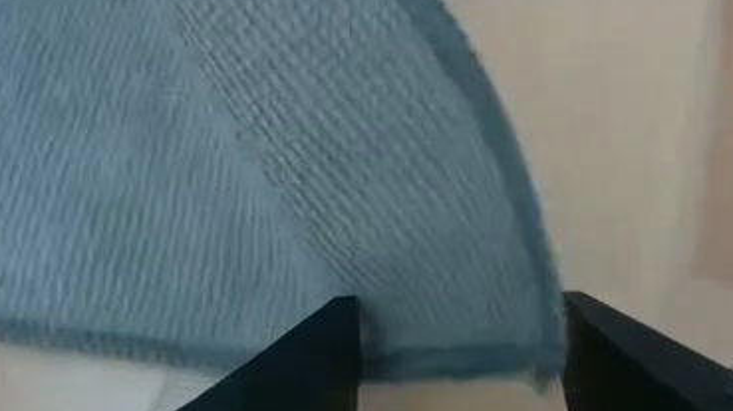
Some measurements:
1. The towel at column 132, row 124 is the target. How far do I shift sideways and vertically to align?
63 mm to the left; 28 mm up
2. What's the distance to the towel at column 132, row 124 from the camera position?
128 mm
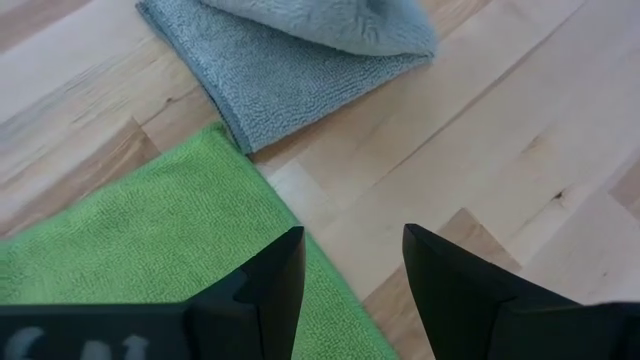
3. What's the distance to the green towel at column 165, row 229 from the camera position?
179 mm
